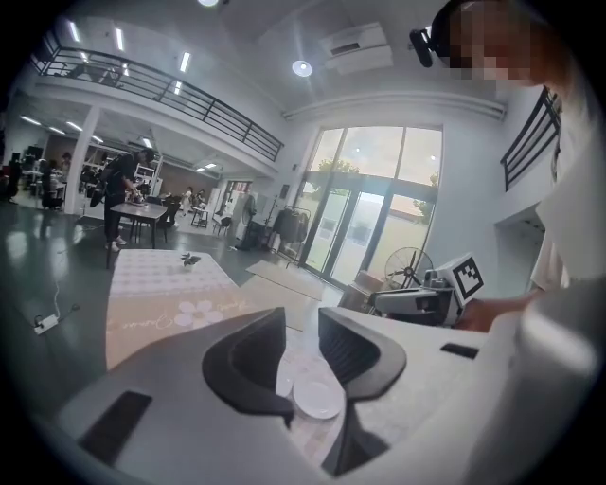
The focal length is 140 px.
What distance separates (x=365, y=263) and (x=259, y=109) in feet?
17.588

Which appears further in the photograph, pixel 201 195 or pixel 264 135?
pixel 201 195

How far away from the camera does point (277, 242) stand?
14.380 feet

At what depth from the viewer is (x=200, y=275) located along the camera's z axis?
2.197 ft

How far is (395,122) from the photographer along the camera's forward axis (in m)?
2.661

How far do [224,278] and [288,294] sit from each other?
5.724 ft

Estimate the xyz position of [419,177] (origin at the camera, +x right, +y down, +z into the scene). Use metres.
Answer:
(2.609, -1.319, 2.404)

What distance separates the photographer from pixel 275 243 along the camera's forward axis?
4.344 metres

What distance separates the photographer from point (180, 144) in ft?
9.121

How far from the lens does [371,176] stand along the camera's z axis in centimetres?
310.1

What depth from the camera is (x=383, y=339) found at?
0.186 ft

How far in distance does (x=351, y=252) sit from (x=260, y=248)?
8.700 ft

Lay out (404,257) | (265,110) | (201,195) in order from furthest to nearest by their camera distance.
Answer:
(201,195) → (265,110) → (404,257)

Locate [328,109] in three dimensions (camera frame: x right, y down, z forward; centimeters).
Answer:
(88.6, -401.5, 348.0)

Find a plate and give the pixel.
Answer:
(317, 399)

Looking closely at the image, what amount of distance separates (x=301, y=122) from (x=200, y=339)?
6.017m

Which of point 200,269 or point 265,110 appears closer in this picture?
point 200,269

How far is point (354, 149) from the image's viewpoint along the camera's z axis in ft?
11.205
